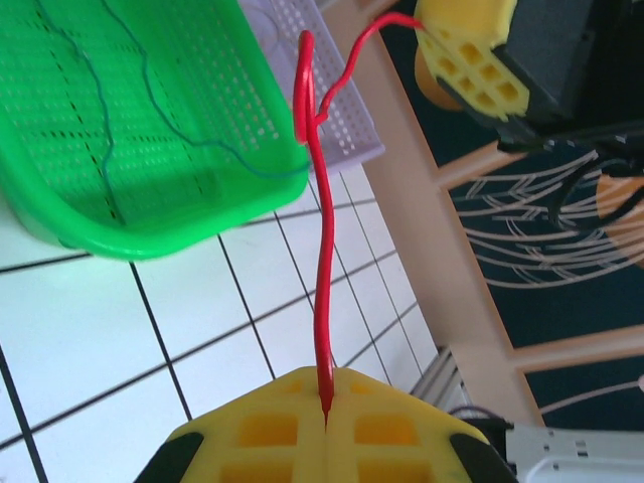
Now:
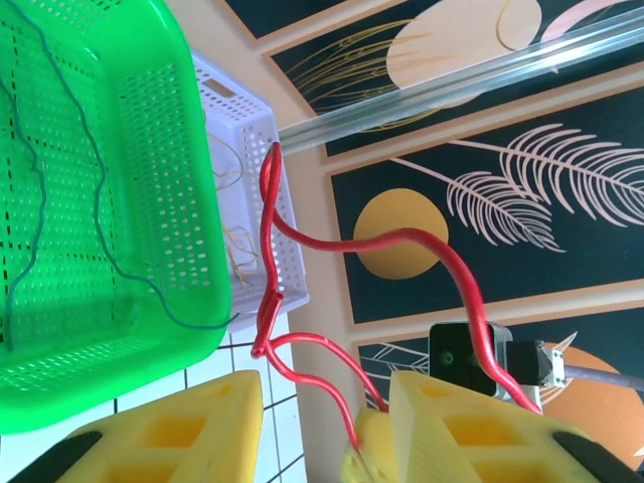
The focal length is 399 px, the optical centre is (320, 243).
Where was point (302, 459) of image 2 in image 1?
[417, 307]
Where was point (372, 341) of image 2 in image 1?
[462, 180]
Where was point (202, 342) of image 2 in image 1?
[287, 186]
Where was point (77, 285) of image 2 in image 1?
[159, 164]
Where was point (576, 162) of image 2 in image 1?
out of view
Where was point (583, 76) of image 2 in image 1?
out of view
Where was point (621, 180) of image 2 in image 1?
out of view
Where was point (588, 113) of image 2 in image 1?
out of view
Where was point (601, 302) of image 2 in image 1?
out of view
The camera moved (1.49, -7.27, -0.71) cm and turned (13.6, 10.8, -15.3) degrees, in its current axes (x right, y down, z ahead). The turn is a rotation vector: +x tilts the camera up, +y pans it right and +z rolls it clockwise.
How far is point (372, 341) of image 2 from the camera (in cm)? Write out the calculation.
In image 1: (462, 180)
Lens distortion: small
With the camera's turn undone = (462, 180) rotated by (-13.6, -10.8, 15.3) degrees = (381, 303)
Parallax in y = 303 - 341 = -38 px
Pixels from centre = 303 - 243 = 60 px
Depth = (focal length · move down - pixels from centre · move ahead) / parallax = (399 · (-7.27) - 60 · (-0.71)) / (-38) = (-2900.73 - (-42.6)) / (-38) = -2858.13 / (-38) = 75.2 cm
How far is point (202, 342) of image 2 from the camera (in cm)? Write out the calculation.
In image 1: (287, 186)
Lens distortion: small
With the camera's turn undone = (287, 186) rotated by (-13.6, -10.8, 15.3) degrees = (214, 263)
Parallax in y = 263 - 342 = -79 px
Pixels from centre = 263 - 243 = 20 px
Depth = (focal length · move down - pixels from centre · move ahead) / parallax = (399 · (-7.27) - 20 · (-0.71)) / (-79) = (-2900.73 - (-14.2)) / (-79) = -2886.53 / (-79) = 36.5 cm
